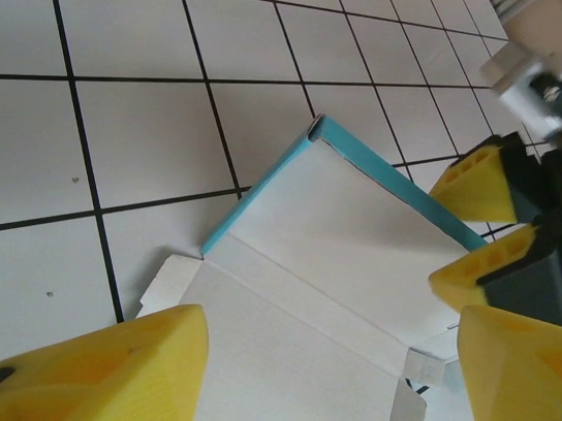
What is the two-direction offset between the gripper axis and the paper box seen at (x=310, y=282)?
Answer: 1.4 cm to the left / 14.6 cm down
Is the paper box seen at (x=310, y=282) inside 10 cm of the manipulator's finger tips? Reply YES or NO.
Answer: NO
